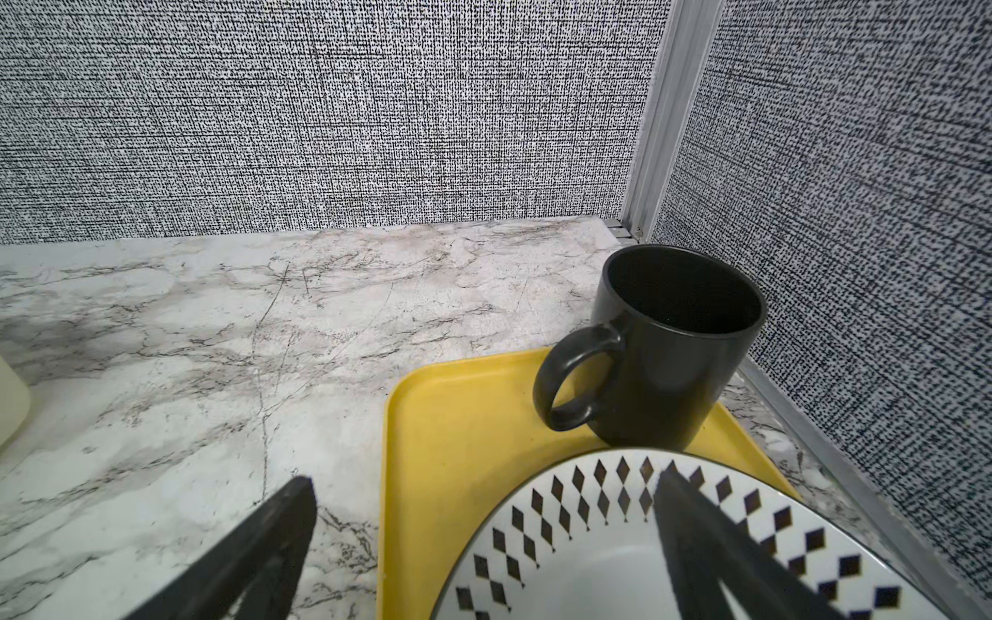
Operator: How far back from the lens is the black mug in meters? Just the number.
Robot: 0.168
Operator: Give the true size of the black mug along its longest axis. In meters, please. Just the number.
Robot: 0.126
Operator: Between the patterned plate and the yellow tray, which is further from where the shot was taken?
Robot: yellow tray
